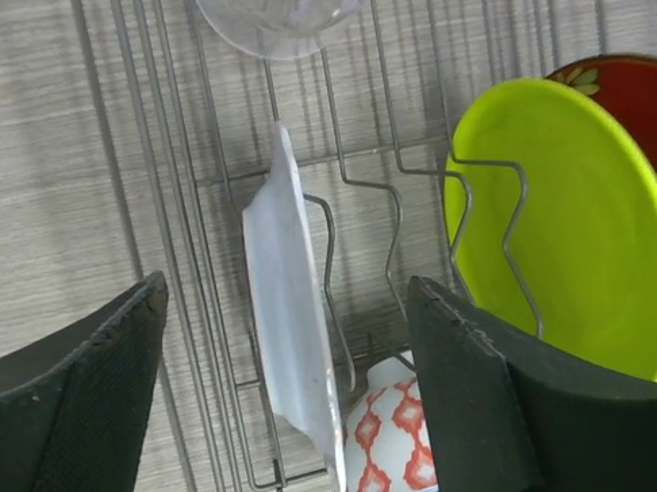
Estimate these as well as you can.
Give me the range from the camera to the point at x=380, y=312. 31.1 centimeters
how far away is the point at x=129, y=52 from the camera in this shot 25.7 centimeters
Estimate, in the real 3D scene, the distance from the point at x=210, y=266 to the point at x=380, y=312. 10.1 centimeters
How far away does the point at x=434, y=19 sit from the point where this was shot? 29.2 centimeters
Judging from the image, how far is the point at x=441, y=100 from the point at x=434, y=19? 4.5 centimeters
